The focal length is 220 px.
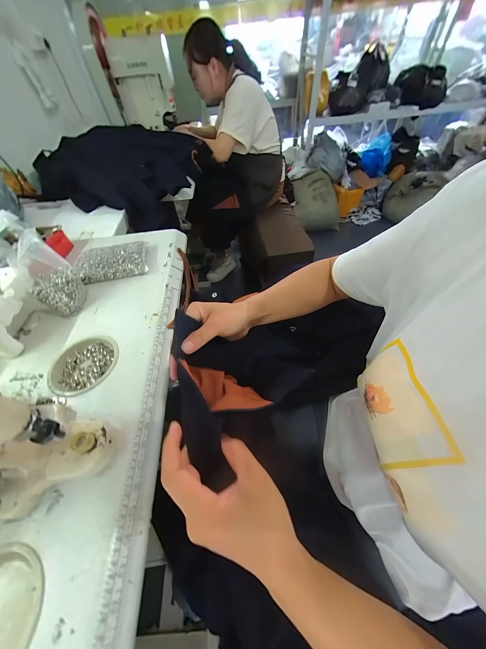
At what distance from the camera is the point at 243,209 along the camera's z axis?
1.201 metres

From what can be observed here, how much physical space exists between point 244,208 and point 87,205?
2.404ft

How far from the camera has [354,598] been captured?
0.192 metres

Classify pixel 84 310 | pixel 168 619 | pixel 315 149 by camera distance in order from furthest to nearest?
pixel 315 149
pixel 168 619
pixel 84 310

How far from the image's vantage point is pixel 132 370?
0.391 m

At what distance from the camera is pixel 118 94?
100.8 cm

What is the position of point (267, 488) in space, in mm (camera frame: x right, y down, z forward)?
(20, 138, 183)

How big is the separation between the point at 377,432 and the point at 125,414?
1.144 ft

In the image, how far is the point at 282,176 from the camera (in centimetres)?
117.6

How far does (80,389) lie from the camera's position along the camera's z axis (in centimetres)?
37.4

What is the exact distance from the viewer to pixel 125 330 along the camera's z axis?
447 mm

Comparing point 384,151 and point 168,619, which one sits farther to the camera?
point 384,151

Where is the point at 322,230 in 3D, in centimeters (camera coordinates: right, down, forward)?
(66.6, -77.9, 181.9)

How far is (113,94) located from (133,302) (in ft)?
3.843

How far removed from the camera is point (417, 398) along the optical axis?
203 millimetres

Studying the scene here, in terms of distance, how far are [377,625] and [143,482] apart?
278 mm

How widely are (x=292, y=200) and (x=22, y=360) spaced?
1.806 metres

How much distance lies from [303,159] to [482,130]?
4.571 ft

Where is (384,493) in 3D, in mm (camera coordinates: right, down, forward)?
(206, 246, 318)

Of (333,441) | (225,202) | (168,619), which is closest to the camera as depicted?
(333,441)

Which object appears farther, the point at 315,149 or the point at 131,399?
the point at 315,149

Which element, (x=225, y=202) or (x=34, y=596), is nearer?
(x=34, y=596)

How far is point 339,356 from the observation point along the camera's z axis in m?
0.424
